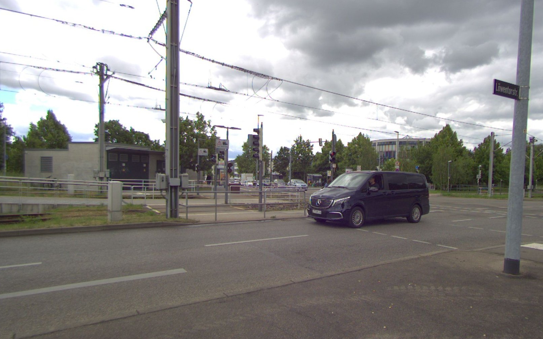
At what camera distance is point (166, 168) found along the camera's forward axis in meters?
11.2

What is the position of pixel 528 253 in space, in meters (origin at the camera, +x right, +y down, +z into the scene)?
(5.27, 1.65, 6.63)

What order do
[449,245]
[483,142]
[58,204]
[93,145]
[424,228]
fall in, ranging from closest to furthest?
[449,245], [424,228], [58,204], [93,145], [483,142]

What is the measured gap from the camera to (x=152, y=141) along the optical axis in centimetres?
7196

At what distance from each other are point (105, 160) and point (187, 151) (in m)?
7.88

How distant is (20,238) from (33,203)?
301 inches

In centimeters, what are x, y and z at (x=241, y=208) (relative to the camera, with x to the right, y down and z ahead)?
(-142, 175, 1540)

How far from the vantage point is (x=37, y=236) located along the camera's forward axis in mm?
7692

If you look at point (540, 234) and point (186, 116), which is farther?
point (186, 116)

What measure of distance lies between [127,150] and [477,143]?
220ft

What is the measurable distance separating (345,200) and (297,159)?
68.0 m

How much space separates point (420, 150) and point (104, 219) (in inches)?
2609

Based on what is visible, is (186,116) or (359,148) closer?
(186,116)

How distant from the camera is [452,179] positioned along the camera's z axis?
5461 centimetres

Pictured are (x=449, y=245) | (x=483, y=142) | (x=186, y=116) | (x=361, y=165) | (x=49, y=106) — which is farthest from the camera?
(x=483, y=142)

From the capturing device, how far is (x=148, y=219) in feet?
32.9

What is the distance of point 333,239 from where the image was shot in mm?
7991

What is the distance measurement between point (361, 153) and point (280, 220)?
2137 inches

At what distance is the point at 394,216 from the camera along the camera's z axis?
13130 millimetres

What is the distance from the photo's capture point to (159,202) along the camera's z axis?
1644 cm

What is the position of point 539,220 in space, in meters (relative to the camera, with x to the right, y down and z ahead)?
(10.64, 1.93, 12.86)

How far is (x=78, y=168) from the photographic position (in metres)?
27.5

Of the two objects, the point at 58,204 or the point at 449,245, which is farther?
the point at 58,204
